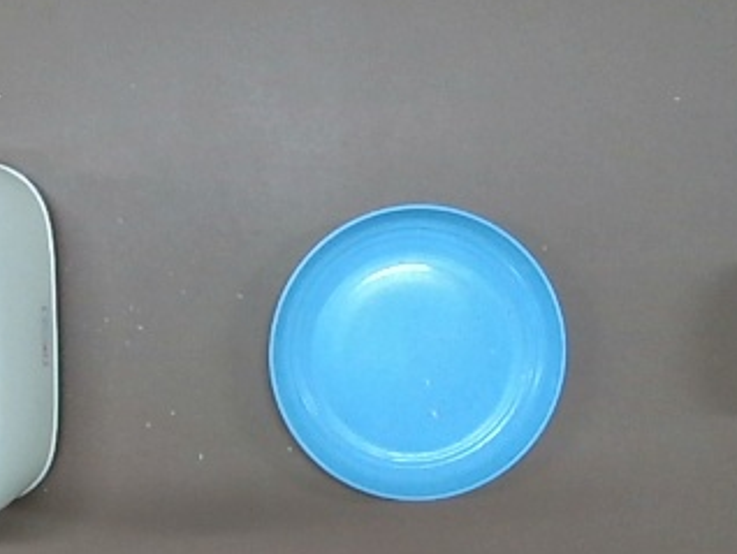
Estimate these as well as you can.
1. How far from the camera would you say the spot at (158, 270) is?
61.4 centimeters
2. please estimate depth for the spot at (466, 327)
62.9 centimeters
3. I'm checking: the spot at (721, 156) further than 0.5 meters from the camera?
yes
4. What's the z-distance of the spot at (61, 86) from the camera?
60.6 centimeters
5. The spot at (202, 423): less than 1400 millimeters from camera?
yes
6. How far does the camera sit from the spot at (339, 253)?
61.4 centimeters
